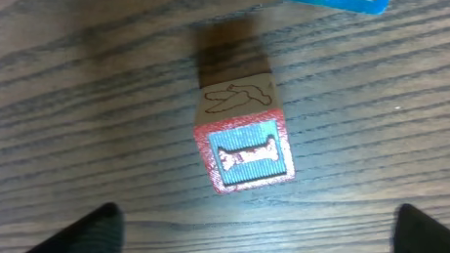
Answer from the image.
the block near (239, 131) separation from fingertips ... 1 in
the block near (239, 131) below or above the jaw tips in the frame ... above
